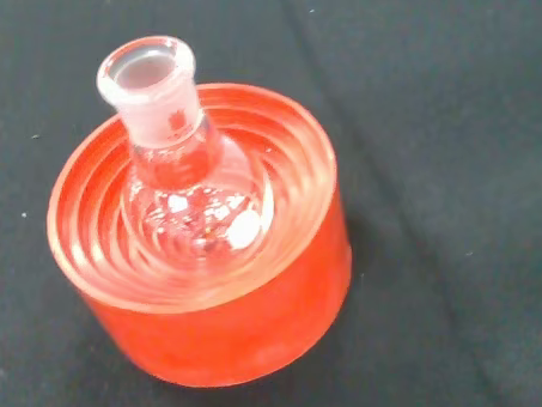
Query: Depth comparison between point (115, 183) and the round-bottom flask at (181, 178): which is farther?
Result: point (115, 183)
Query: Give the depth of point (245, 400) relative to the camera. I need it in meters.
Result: 0.236 m
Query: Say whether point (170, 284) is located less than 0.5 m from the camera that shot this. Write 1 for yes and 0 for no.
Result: 1
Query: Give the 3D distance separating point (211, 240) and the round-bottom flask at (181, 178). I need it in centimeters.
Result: 2.1 cm
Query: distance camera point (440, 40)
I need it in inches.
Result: 13.0 in
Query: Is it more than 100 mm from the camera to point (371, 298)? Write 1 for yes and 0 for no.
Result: 1
